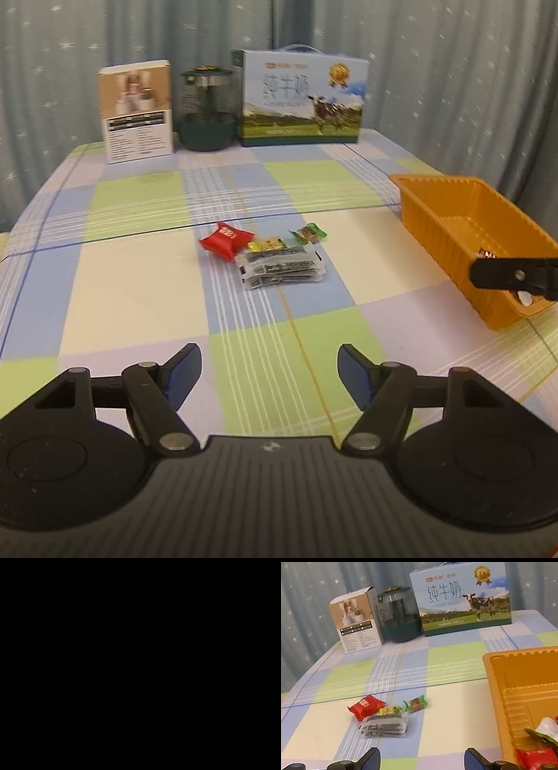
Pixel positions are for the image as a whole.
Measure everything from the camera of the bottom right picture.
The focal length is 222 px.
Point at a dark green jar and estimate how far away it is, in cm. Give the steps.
Pixel: (399, 615)
Opposite edges: (379, 620), (417, 609)
Size in pixels = √((417 - 379)² + (620 - 609)²) = 40 px
True size ≈ 11.9 cm
Distance = focal length × true size / size in pixels = 222 × 11.9 / 40 = 66.0 cm
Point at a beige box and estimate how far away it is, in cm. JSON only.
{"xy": [357, 625], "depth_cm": 65.5}
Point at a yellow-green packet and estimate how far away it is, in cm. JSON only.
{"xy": [392, 710], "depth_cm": 40.3}
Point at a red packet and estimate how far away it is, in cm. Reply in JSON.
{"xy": [366, 707], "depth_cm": 40.9}
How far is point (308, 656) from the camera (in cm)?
99.6
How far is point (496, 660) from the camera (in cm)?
36.8
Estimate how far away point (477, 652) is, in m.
0.516
